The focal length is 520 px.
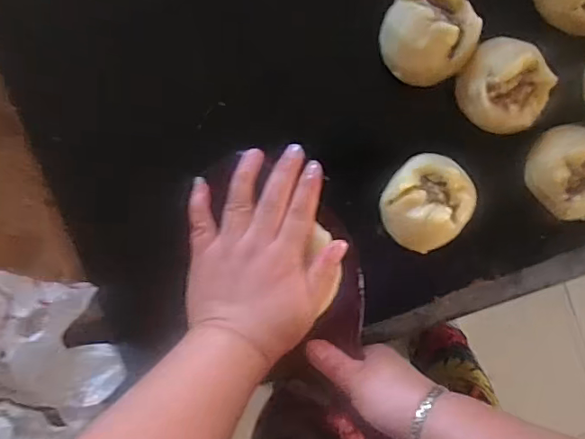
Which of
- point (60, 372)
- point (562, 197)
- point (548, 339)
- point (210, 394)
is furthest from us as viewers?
point (548, 339)

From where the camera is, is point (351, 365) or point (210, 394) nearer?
point (210, 394)

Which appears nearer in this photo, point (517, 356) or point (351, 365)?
point (351, 365)

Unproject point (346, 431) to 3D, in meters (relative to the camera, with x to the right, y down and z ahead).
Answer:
(0.049, 0.182, 0.456)

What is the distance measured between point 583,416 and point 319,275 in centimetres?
112.1

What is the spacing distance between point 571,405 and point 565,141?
1.063m

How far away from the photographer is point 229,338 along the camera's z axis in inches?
15.46

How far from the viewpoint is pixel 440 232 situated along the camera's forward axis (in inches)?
16.04

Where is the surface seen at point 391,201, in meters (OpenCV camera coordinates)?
(0.082, -0.014, 0.416)

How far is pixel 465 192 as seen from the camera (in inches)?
16.07

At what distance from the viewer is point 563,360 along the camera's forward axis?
1.196 meters

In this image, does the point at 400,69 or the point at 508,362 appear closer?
the point at 400,69

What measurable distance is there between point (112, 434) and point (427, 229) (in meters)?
0.251

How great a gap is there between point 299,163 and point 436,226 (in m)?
0.122

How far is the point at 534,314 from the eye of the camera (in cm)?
120.2

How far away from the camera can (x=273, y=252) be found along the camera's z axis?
40.9 centimetres

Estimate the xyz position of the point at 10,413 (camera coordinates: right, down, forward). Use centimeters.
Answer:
(-24.3, 17.0, 51.5)

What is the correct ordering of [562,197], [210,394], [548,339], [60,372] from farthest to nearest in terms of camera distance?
[548,339]
[60,372]
[562,197]
[210,394]

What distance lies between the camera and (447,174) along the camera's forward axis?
403 mm

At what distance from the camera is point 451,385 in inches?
29.56

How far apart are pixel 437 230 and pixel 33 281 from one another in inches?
14.01

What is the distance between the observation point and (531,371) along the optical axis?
4.025 ft

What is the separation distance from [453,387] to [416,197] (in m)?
0.451
